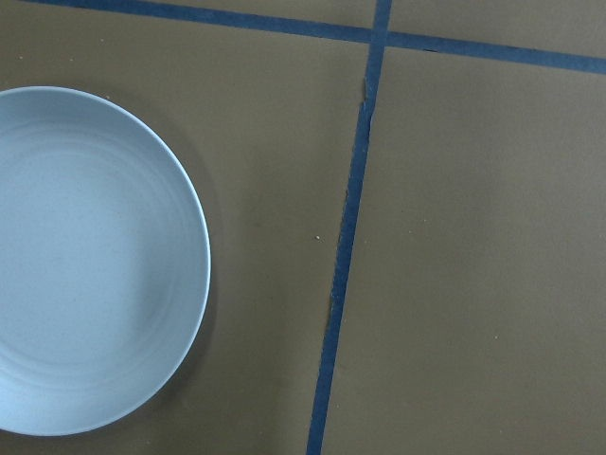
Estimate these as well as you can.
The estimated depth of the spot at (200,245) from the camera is 28.9cm.
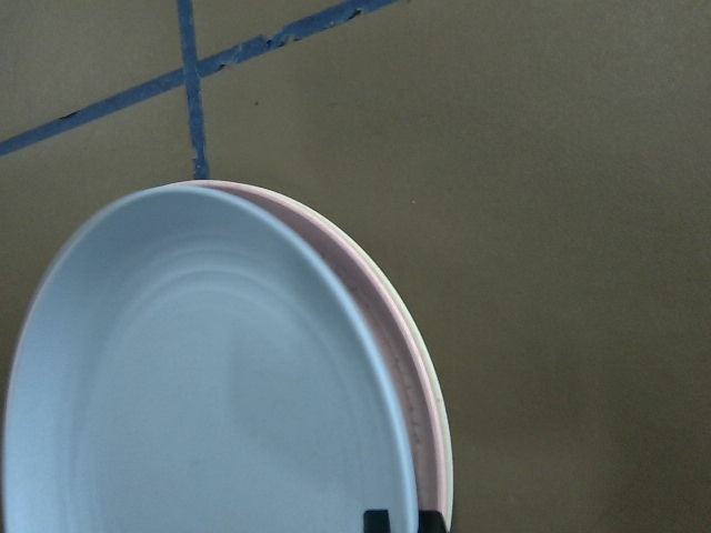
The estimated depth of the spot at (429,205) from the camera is 22.9cm.
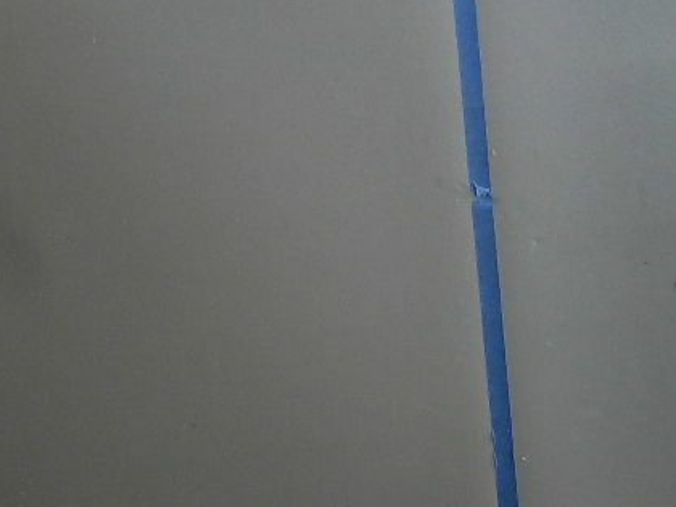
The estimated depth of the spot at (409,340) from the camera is 35.3cm.
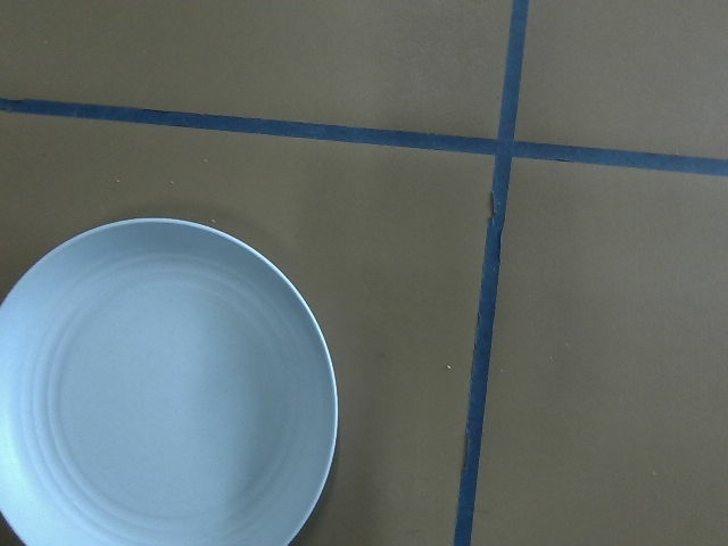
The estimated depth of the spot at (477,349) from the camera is 32.5cm.
